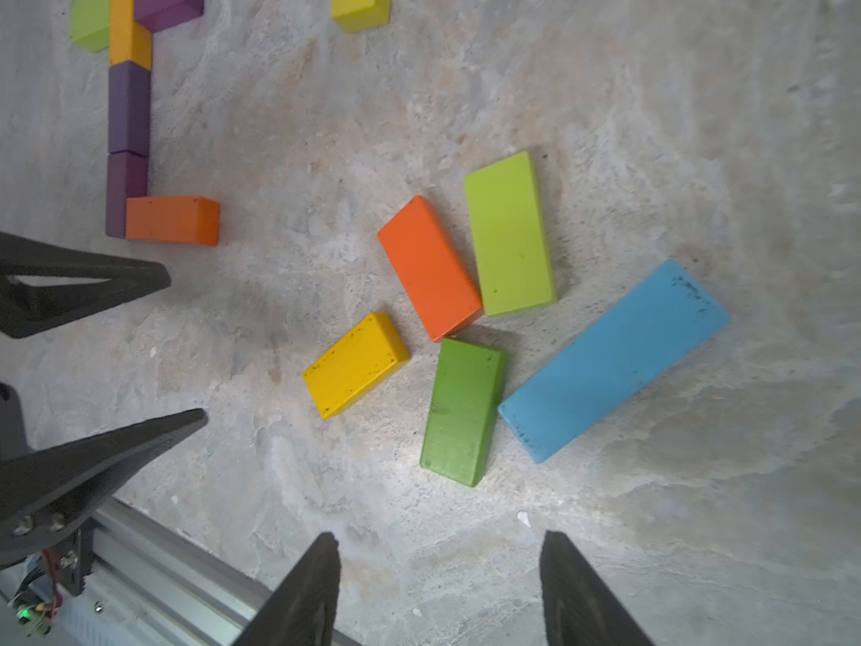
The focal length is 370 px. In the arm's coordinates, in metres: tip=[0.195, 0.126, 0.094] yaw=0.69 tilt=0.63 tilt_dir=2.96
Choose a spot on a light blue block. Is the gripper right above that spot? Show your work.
Light blue block: at (668, 315)
Going straight down, the gripper lands at: (521, 453)
Error right in the picture ~ 0.058 m
Error up in the picture ~ 0.060 m
Picture right, in the arm's axes = (cos(yaw), sin(yaw)) = (cos(0.69), sin(0.69)) = (0.771, 0.637)
Picture up, in the arm's axes = (-sin(yaw), cos(yaw)) = (-0.637, 0.771)
Move = error right * picture right + error up * picture up = 0.058 * (0.771, 0.637) + 0.060 * (-0.637, 0.771) = (0.006, 0.083) m
Goal = tip + move = (0.195, 0.126) + (0.006, 0.083) = (0.201, 0.209) m
Distance to move = sqrt(0.006**2 + 0.083**2) = 0.083 m
Lined up (within 0.02 m)? 0.083 >= 0.02, so no
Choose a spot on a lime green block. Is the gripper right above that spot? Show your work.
Lime green block: at (511, 252)
Going straight down, the gripper lands at: (521, 453)
Error right in the picture ~ 0.000 m
Error up in the picture ~ 0.086 m
Picture right, in the arm's axes = (cos(yaw), sin(yaw)) = (cos(0.69), sin(0.69)) = (0.771, 0.637)
Picture up, in the arm's axes = (-sin(yaw), cos(yaw)) = (-0.637, 0.771)
Move = error right * picture right + error up * picture up = 0.000 * (0.771, 0.637) + 0.086 * (-0.637, 0.771) = (-0.055, 0.066) m
Goal = tip + move = (0.195, 0.126) + (-0.055, 0.066) = (0.140, 0.192) m
Distance to move = sqrt((-0.055)**2 + 0.066**2) = 0.086 m
Lined up (within 0.02 m)? 0.086 >= 0.02, so no
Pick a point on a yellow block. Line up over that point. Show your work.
Yellow block: at (366, 356)
Going straight down, the gripper lands at: (521, 453)
Error right in the picture ~ -0.078 m
Error up in the picture ~ 0.042 m
Picture right, in the arm's axes = (cos(yaw), sin(yaw)) = (cos(0.69), sin(0.69)) = (0.771, 0.637)
Picture up, in the arm's axes = (-sin(yaw), cos(yaw)) = (-0.637, 0.771)
Move = error right * picture right + error up * picture up = -0.078 * (0.771, 0.637) + 0.042 * (-0.637, 0.771) = (-0.087, -0.017) m
Goal = tip + move = (0.195, 0.126) + (-0.087, -0.017) = (0.108, 0.109) m
Distance to move = sqrt((-0.087)**2 + (-0.017)**2) = 0.089 m
Lined up already (within 0.02 m)? 0.089 >= 0.02, so no
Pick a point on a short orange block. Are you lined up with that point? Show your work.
Short orange block: at (413, 238)
Going straight down, the gripper lands at: (521, 453)
Error right in the picture ~ -0.049 m
Error up in the picture ~ 0.096 m
Picture right, in the arm's axes = (cos(yaw), sin(yaw)) = (cos(0.69), sin(0.69)) = (0.771, 0.637)
Picture up, in the arm's axes = (-sin(yaw), cos(yaw)) = (-0.637, 0.771)
Move = error right * picture right + error up * picture up = -0.049 * (0.771, 0.637) + 0.096 * (-0.637, 0.771) = (-0.099, 0.043) m
Goal = tip + move = (0.195, 0.126) + (-0.099, 0.043) = (0.096, 0.169) m
Distance to move = sqrt((-0.099)**2 + 0.043**2) = 0.108 m
Lined up (within 0.02 m)? 0.108 >= 0.02, so no
